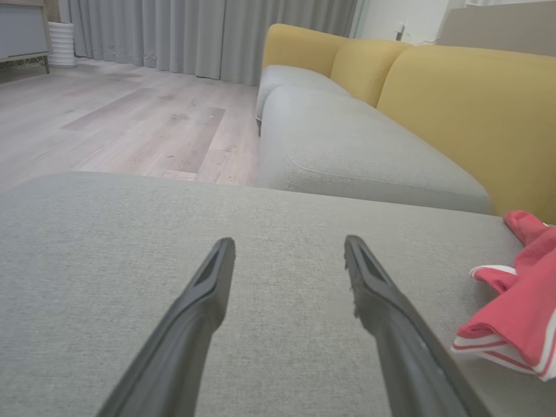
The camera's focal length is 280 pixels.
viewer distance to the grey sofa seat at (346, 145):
71.2 centimeters
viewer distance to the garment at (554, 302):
19.7 centimeters
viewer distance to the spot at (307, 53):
260.7 centimeters
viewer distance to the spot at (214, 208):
34.6 centimeters
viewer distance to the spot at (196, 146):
151.4 centimeters
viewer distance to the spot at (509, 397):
18.4 centimeters
